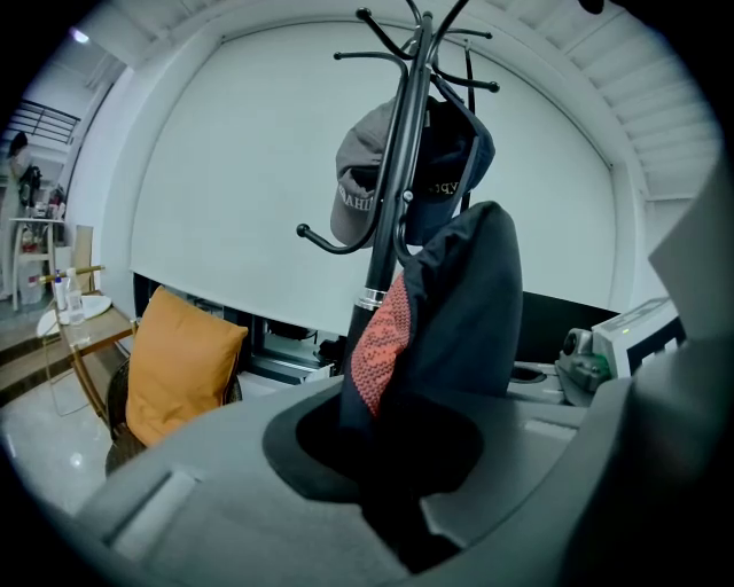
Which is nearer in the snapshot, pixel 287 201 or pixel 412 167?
pixel 412 167

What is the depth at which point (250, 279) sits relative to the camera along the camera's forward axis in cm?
56.4

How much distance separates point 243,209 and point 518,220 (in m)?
1.10

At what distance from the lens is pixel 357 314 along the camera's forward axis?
210mm

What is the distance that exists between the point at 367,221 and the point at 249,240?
55.6 centimetres

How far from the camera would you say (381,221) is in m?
0.19

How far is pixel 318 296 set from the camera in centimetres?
58.3

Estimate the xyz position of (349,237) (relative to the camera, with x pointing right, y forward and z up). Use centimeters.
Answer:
(-3.2, 30.2, 9.6)

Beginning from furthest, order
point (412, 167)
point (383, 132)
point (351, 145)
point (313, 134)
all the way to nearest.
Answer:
point (313, 134), point (351, 145), point (383, 132), point (412, 167)

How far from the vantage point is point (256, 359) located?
0.76 meters

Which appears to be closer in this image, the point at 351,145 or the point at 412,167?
the point at 412,167

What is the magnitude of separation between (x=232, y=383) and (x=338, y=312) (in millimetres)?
390

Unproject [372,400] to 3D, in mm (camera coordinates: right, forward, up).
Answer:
(2, 77, -54)

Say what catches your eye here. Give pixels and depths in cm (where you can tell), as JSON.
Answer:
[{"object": "dark garment", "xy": [452, 310]}, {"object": "pole", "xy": [391, 195], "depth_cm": 17.8}, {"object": "grey cap", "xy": [361, 173], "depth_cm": 21.5}]

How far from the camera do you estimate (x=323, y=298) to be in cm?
58.5

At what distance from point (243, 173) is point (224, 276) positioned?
0.41 m

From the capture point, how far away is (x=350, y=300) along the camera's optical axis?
59.1 centimetres

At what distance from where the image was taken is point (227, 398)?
339mm
